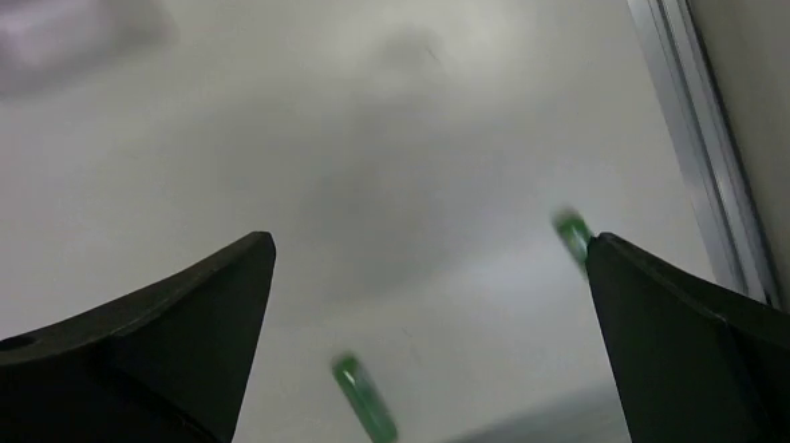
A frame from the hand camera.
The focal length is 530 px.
> does the gripper need to shift left to line up with the green tube @ (x=352, y=376)
True or false?
true
> How far does the hand have to reach forward to get level with the green tube @ (x=352, y=376)?
0.047 meters
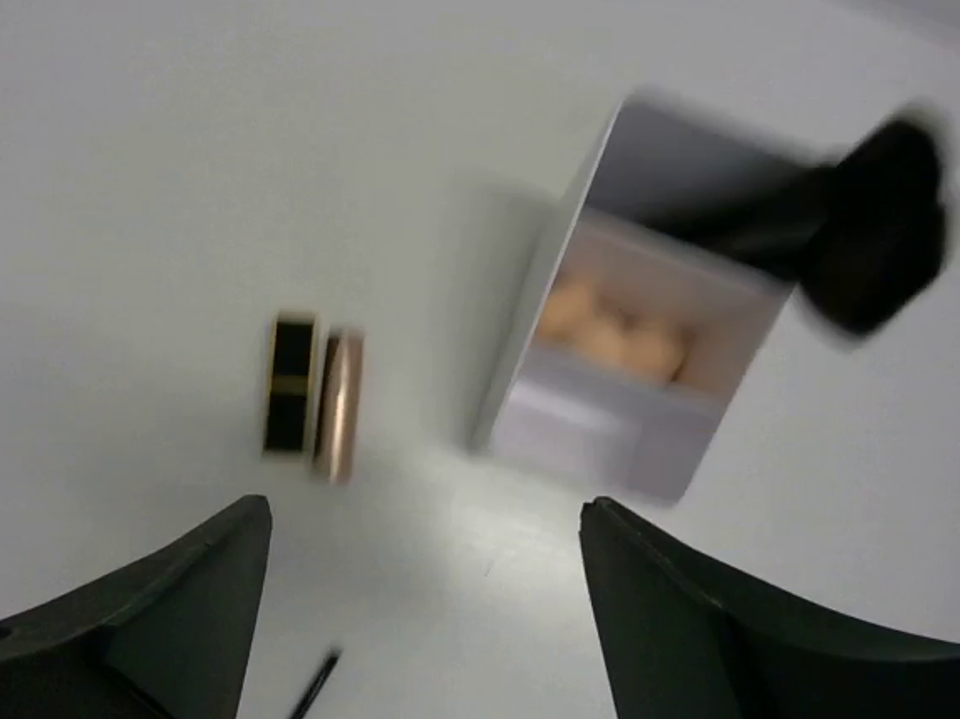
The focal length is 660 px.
> does the gripper need to shift left to line up with the thin black stick @ (x=299, y=713)
True or false?
true
> How far does the hand have to reach forward to get level with the thin black stick @ (x=299, y=713)?
0.023 meters
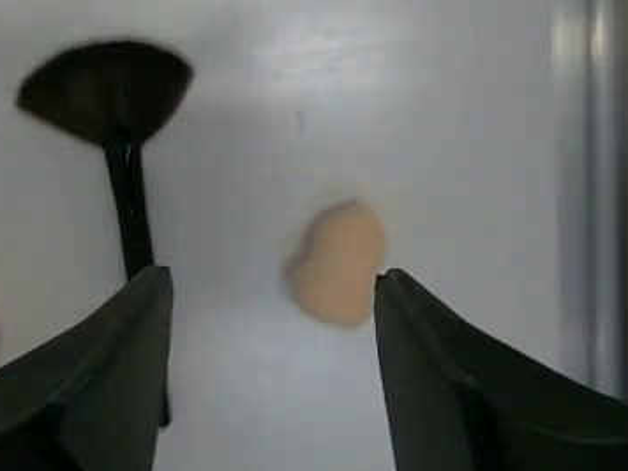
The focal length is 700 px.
> does the gripper need to shift left to line up with the black flared-head brush @ (x=104, y=92)
True or false?
true
> How far does the hand have to reach forward to get level with the black flared-head brush @ (x=104, y=92)?
0.147 meters
